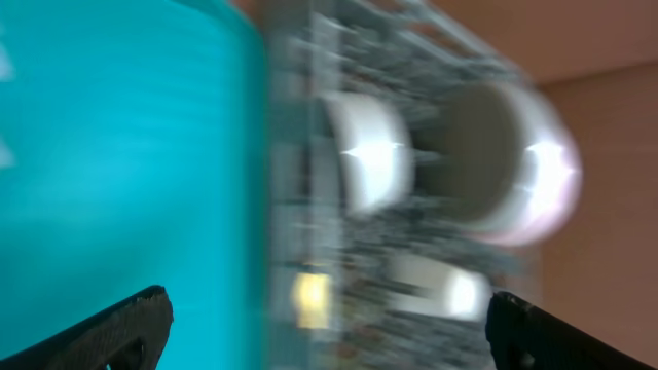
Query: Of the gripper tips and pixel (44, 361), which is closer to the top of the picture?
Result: the gripper tips
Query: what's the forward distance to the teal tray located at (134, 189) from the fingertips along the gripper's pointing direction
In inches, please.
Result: 6.1
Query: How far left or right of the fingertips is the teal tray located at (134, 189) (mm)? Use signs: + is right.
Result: -149
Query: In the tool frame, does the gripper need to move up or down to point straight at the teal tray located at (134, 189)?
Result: down
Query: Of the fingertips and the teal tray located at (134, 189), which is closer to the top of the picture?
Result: the teal tray located at (134, 189)
